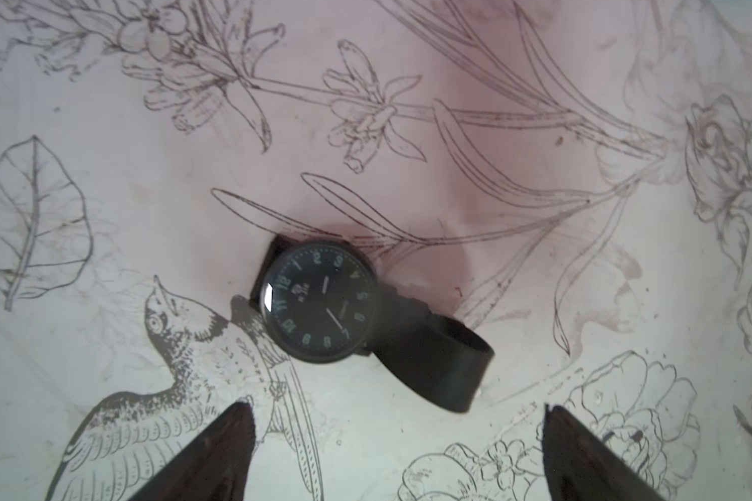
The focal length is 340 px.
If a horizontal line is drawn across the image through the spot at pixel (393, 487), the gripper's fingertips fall above it.
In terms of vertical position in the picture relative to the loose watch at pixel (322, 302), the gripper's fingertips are further down.
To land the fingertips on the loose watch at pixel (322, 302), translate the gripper 25 mm left, 19 mm up and 27 mm forward.
